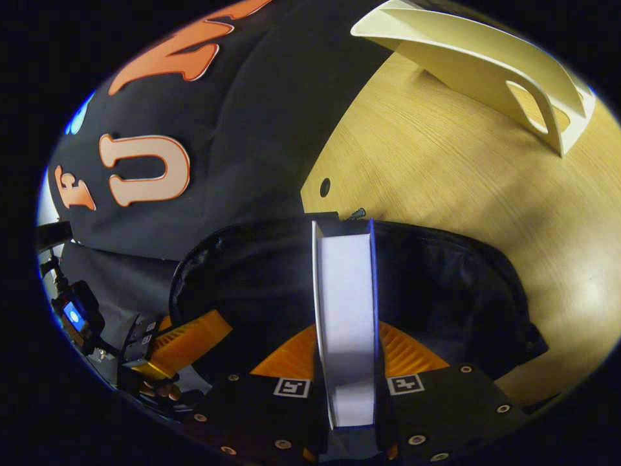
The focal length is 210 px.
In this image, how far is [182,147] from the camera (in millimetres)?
420

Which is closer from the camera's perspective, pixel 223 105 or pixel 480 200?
pixel 480 200

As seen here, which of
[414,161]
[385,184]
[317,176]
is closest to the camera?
[414,161]

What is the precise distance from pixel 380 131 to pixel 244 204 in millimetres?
535

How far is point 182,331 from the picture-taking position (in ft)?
0.324

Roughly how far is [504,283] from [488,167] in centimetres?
15.0

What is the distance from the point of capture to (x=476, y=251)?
0.164m

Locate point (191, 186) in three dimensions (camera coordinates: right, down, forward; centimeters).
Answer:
(-37.2, -16.1, 55.2)

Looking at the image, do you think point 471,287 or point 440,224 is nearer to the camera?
point 471,287

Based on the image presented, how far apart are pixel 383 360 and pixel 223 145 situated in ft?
1.891

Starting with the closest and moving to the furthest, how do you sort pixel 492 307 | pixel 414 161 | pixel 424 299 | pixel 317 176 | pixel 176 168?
1. pixel 492 307
2. pixel 424 299
3. pixel 414 161
4. pixel 176 168
5. pixel 317 176

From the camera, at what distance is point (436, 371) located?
0.055 m

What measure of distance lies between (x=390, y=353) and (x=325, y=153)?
1.952 ft

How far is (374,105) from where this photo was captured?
36.4 cm

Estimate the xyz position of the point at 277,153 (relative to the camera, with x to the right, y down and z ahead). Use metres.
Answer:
(-0.102, -0.258, 0.557)

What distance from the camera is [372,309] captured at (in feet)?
0.307

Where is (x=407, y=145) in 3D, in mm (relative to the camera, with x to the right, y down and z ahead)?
(153, -166, 286)

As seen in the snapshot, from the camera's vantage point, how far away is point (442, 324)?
6.68 inches

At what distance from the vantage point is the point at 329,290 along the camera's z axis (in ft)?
0.329

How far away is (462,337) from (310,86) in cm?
58.7

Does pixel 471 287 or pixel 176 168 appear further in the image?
pixel 176 168

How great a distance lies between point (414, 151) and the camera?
10.66 inches

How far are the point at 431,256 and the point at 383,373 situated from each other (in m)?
0.179
